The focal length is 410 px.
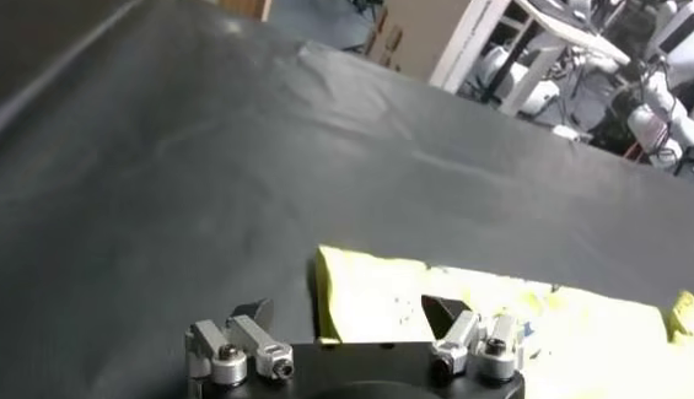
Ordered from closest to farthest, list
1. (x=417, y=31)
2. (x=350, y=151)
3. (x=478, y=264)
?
(x=478, y=264) < (x=350, y=151) < (x=417, y=31)

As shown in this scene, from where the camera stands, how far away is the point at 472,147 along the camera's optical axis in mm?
542

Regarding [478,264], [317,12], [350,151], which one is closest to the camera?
[478,264]

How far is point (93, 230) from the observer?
259mm

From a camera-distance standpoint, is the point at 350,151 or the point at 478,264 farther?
the point at 350,151

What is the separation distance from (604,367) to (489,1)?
1.101 m

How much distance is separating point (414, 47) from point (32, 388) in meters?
1.451

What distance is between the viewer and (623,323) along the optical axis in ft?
1.129

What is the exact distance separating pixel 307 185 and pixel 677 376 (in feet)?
1.105

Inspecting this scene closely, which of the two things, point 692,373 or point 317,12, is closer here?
point 692,373

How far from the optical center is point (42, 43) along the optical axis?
1.201 ft

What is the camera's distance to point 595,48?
1383mm

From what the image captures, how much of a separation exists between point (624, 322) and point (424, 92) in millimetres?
387

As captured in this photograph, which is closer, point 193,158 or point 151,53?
point 193,158

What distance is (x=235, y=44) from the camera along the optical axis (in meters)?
0.495

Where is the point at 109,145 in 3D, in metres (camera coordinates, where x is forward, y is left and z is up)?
(0.314, 0.189, 0.043)

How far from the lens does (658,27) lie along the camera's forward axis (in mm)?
1937

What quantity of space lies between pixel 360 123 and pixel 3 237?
0.351m

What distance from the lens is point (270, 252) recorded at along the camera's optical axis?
11.93 inches

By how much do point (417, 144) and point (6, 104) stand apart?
1.310 feet

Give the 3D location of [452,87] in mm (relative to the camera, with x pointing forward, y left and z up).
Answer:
(1329, -342, 362)

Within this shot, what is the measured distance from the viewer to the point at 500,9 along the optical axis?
1.164m

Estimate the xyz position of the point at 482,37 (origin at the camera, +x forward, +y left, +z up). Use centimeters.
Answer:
(121.8, -40.1, 48.1)
